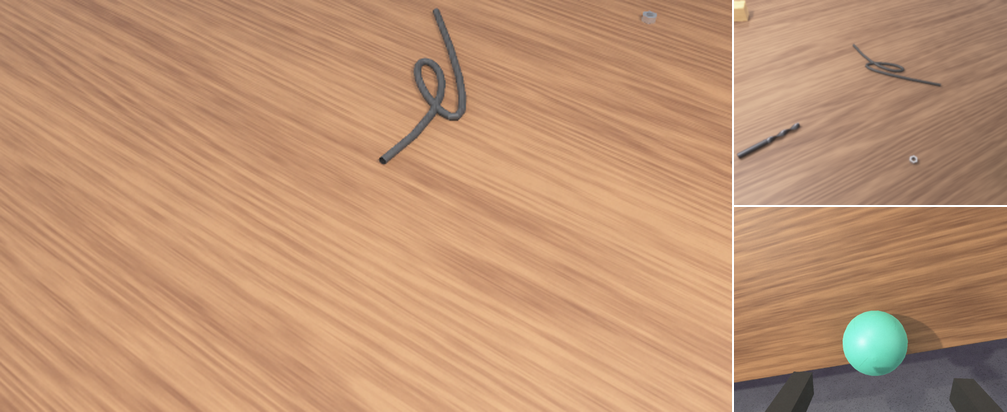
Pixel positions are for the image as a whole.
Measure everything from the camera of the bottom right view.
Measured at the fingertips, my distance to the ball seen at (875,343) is 46 millimetres.
